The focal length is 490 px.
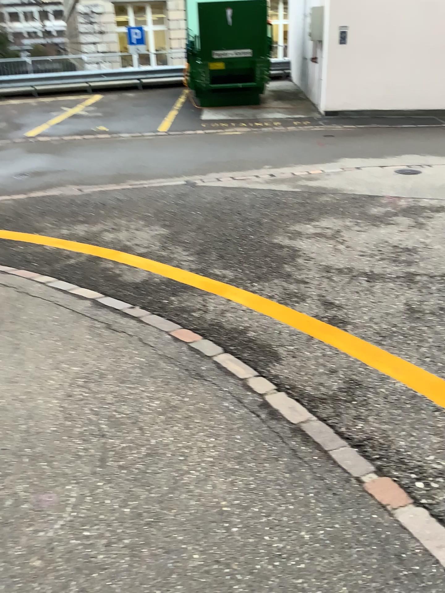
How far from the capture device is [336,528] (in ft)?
4.79

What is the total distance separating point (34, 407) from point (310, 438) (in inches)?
44.3

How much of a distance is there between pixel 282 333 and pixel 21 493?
1.45m

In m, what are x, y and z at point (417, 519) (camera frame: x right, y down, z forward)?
(0.59, 0.69, 1.47)

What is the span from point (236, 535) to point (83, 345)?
134cm

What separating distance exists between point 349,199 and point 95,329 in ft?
10.5

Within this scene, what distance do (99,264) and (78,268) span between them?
0.51 feet

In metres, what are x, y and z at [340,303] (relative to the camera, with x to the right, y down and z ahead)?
(0.70, 0.08, 2.87)

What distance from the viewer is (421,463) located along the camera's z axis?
171 cm

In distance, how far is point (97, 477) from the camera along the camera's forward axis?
168 centimetres

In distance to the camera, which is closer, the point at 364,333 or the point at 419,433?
the point at 419,433

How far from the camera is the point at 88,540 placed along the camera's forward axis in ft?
4.79

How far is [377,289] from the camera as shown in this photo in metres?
3.02

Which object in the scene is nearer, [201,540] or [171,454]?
[201,540]

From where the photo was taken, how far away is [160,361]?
91.7 inches

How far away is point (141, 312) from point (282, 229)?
1774 mm

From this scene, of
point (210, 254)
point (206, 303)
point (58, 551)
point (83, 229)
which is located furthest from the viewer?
point (83, 229)

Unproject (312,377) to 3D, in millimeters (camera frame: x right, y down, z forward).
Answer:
(411, 394, 2205)

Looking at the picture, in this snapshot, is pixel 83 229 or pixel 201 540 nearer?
pixel 201 540

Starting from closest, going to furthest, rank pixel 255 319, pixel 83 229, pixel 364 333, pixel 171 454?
pixel 171 454 < pixel 364 333 < pixel 255 319 < pixel 83 229

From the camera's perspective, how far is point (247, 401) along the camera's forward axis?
2.03 metres

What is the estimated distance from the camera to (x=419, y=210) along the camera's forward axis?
14.6 ft

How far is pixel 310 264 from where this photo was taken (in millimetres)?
3436
